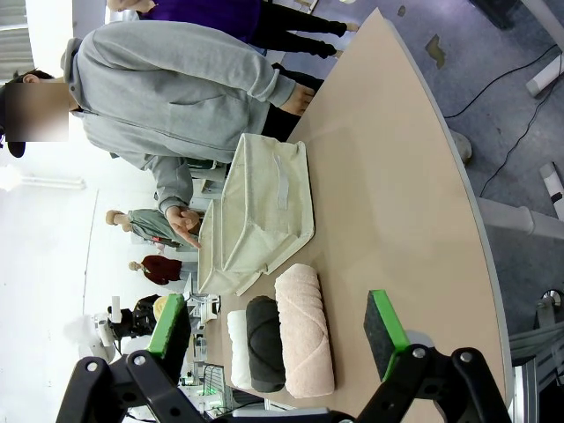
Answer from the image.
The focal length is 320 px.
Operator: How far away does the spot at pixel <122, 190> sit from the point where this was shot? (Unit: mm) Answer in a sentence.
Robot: The distance from the camera to the spot at pixel <122, 190> is 4901 mm.
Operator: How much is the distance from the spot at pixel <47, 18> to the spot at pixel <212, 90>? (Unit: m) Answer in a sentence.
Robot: The Euclidean distance from the spot at pixel <47, 18> to the spot at pixel <212, 90> measures 2.910 m.
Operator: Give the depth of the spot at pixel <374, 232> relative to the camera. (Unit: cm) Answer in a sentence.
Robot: The distance from the camera to the spot at pixel <374, 232> is 41.8 cm.
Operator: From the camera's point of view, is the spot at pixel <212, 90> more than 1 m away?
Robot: No.
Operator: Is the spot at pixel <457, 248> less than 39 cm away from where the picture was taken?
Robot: Yes.
